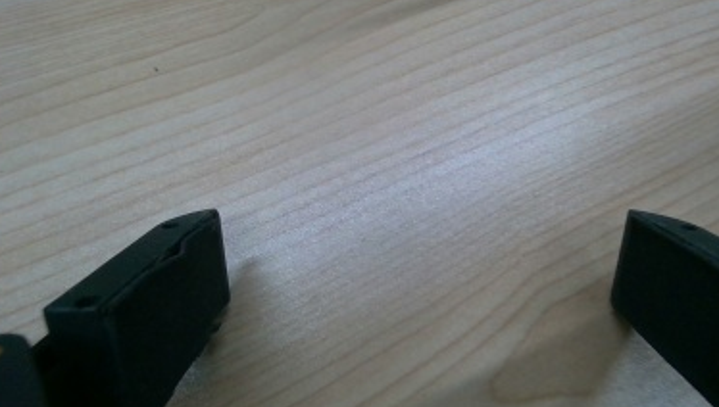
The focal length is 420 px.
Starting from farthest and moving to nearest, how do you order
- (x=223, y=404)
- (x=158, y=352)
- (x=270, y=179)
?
(x=270, y=179), (x=223, y=404), (x=158, y=352)

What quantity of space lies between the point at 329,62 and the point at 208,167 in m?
0.049

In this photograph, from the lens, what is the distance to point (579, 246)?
0.103 meters

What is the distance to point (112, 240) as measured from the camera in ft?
0.354

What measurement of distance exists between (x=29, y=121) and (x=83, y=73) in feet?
0.067

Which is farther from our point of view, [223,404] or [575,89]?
[575,89]

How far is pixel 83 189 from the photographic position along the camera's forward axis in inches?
4.49

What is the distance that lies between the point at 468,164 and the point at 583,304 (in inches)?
1.79

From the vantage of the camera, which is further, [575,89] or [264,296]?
[575,89]

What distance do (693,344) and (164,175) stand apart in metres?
0.123

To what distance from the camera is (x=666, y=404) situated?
0.286 ft

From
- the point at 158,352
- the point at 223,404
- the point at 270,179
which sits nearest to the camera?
the point at 158,352

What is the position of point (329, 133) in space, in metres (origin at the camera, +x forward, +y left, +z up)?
(0.119, 0.008, 0.020)

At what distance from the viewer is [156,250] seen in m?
0.070

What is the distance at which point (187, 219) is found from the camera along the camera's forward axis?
0.265ft

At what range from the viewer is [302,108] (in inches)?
4.85

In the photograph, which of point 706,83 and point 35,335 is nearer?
point 35,335

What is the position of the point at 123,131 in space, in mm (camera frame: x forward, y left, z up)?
(121, 67, 21)

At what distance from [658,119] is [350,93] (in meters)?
0.091

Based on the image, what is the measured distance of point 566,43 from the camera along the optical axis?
13.1 cm

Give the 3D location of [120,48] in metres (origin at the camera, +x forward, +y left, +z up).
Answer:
(0.135, 0.076, 0.049)

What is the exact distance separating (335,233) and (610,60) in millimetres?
102

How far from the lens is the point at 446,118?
12.0 cm
